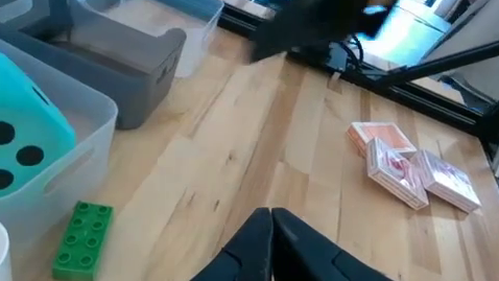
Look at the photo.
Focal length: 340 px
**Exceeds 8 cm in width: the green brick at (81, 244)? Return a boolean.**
false

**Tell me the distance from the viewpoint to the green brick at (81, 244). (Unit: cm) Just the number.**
27.1

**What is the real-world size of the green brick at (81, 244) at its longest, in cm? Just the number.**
6.4

